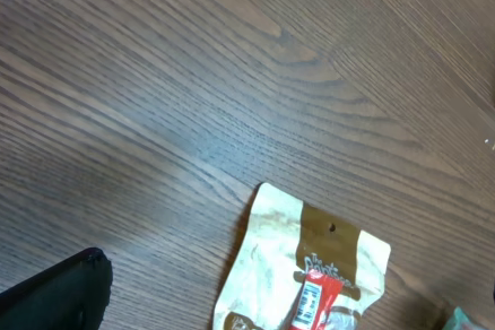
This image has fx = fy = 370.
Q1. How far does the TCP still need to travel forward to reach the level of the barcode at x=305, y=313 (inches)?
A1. 4.5in.

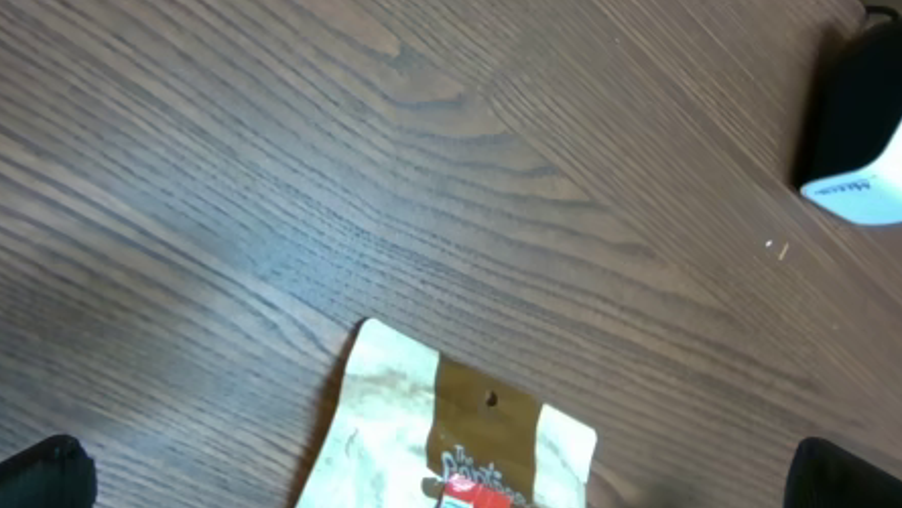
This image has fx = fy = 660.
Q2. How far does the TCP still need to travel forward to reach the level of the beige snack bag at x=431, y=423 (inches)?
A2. 5.9in.

